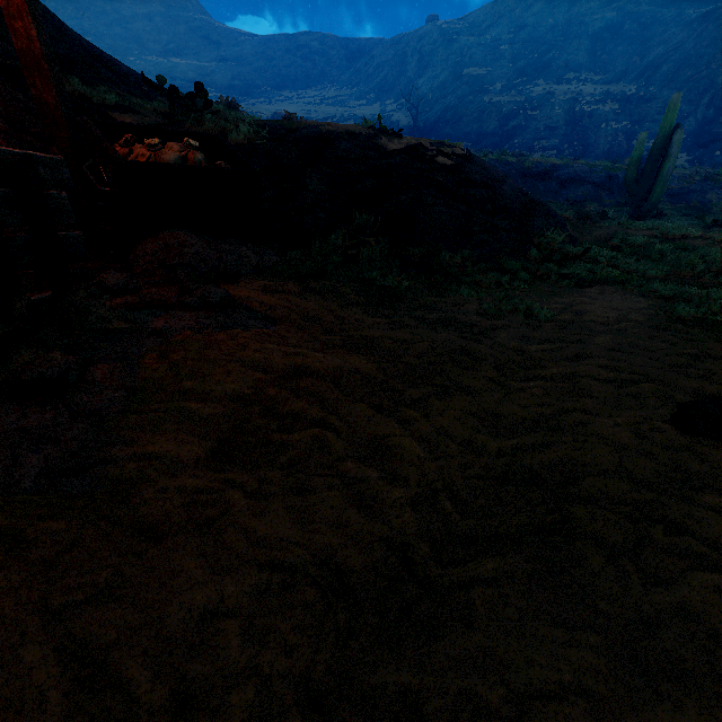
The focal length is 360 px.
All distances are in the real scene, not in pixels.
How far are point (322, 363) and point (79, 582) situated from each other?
4.81 feet

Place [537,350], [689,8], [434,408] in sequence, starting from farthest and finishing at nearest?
[689,8]
[537,350]
[434,408]

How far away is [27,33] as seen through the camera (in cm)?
346

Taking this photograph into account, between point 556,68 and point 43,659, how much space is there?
72.1 meters

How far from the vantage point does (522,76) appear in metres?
53.1

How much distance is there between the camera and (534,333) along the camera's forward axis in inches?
119

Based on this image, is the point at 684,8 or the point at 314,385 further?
the point at 684,8

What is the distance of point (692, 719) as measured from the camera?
30.0 inches

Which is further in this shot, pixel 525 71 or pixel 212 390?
pixel 525 71

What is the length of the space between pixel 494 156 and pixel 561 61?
4951cm

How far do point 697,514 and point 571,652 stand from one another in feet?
2.61

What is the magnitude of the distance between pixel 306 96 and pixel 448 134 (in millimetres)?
45970

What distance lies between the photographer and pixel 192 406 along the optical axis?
167cm

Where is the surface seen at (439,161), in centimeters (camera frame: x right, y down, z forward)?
(147, -372, 675)

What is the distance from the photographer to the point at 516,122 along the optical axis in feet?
140

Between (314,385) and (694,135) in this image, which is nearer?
(314,385)

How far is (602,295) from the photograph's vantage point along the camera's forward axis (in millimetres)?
4430

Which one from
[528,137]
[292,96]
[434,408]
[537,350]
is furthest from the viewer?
[292,96]

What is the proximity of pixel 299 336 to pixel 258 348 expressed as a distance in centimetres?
67

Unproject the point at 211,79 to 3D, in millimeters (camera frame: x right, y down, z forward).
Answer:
(-32504, -61205, 78500)

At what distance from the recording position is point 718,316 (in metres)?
3.35

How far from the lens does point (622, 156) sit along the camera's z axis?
34.4 meters

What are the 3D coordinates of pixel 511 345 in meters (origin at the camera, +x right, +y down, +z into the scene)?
(1.17, -0.12, 2.80)
